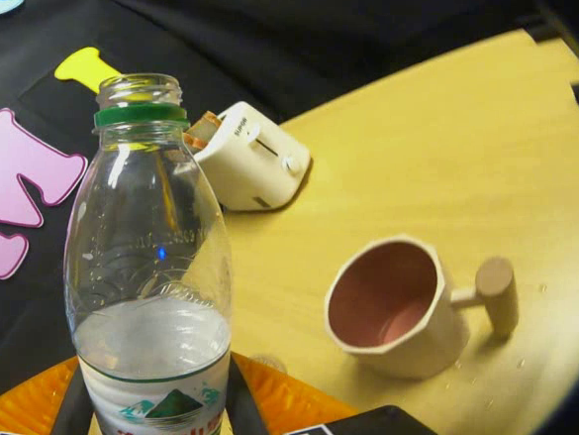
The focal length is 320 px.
What's the depth to the surface at <352, 224>? Reply in plain English. The surface at <352, 224> sits 43.8 cm from the camera.
distance from camera to the surface at <27, 17>? Reply in plain English. Along the camera's viewing axis, the surface at <27, 17> is 57.7 cm out.
whether the surface at <54, 33> is farther from the viewer than the surface at <338, 386>
Answer yes or no. Yes
Which sits further from the lens, the surface at <165, 142> or the surface at <59, 279>? Reply in plain English. Depth comparison of the surface at <59, 279> and the surface at <165, 142>: the farther is the surface at <59, 279>.
Compute the norm of the vector from the surface at <27, 17> to the surface at <276, 157>. Reply in plain English. distance from the surface at <27, 17> to the surface at <276, 157> is roughly 96.4 cm
Let me know the depth of the surface at <276, 157>. Reply in plain English. As far as I can tell, the surface at <276, 157> is 49.1 cm from the camera.
